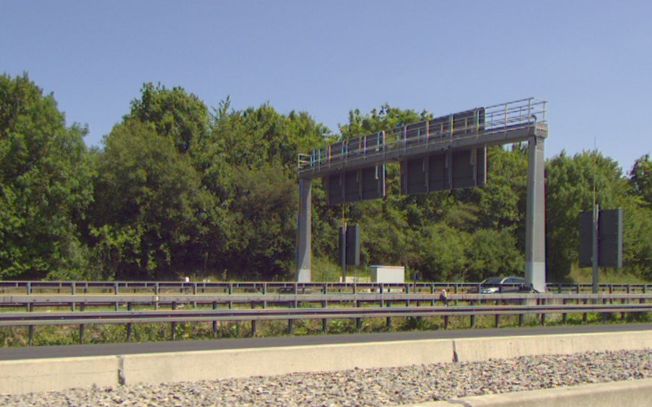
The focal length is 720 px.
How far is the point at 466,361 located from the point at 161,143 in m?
37.0

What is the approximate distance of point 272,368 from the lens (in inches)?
231

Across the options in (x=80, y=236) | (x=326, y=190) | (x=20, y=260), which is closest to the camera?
(x=20, y=260)

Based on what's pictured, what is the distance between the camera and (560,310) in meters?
30.7

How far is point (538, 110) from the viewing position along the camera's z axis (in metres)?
32.3

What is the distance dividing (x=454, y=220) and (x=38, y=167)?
3345cm

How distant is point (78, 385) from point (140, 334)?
592 inches

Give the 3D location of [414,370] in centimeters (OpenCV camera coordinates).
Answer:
(70, 131, 594)

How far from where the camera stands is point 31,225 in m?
37.2

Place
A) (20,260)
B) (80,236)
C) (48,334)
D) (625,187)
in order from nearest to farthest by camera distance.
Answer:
(48,334)
(20,260)
(80,236)
(625,187)

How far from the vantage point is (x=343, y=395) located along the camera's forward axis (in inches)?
179

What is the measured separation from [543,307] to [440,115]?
1071cm

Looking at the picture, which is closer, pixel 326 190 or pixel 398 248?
pixel 326 190

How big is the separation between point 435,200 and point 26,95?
3219 cm

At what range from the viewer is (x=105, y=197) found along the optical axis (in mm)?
42142

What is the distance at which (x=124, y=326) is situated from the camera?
2046cm

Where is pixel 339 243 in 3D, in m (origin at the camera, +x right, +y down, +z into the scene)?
(0.80, 2.53, 47.37)

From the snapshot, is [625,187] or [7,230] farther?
[625,187]

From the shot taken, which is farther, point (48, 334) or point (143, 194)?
point (143, 194)

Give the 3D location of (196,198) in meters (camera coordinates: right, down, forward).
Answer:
(-7.68, -0.28, 42.11)

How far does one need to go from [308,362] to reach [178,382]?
1519 mm

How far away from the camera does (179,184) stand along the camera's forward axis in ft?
142

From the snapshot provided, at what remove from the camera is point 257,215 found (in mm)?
46276
